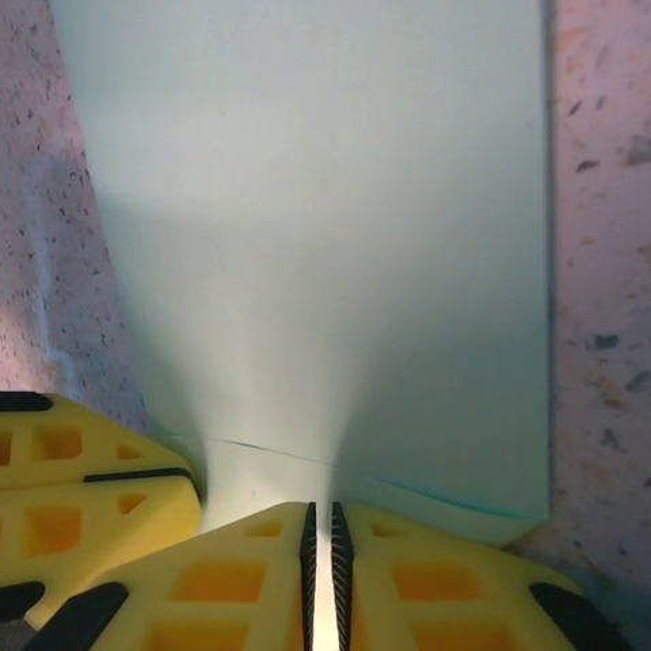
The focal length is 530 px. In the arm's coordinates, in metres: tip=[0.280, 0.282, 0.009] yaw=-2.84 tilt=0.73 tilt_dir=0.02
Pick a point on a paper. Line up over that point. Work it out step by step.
Paper: at (330, 244)
Spot straight below the gripper: (338, 518)
Error right in the image ≈ 0.000 m
Error up in the image ≈ 0.049 m
Image right, in the arm's axes = (cos(yaw), sin(yaw)) = (cos(-2.84), sin(-2.84)) = (-0.955, -0.297)
Image up, in the arm's axes = (-sin(yaw), cos(yaw)) = (0.297, -0.955)
Move = error right * image right + error up * image up = 0.000 * (-0.955, -0.297) + 0.049 * (0.297, -0.955) = (0.015, -0.047) m
Target = tip + move = (0.280, 0.282) + (0.015, -0.047) = (0.295, 0.235) m
Length of the move = sqrt(0.015^2 + (-0.047)^2) = 0.049 m
Lined up to begin with (within 0.02 m)? 0.049 >= 0.02, so no
